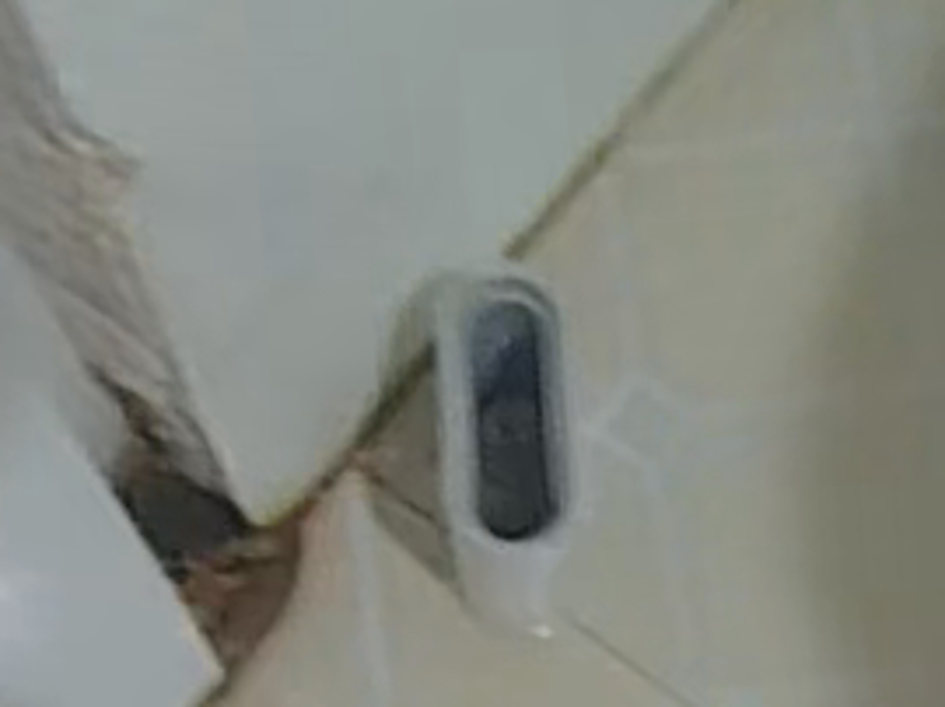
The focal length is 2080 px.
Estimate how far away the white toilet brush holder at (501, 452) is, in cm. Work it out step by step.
Edge pixels: (499, 273), (515, 630)
True size: about 11.7 cm
Apparent size = sqrt((515 - 499)^2 + (630 - 273)^2) = 357 px
Distance from the camera = focal length * true size / apparent size = 2080 * 11.7 / 357 = 68.2 cm
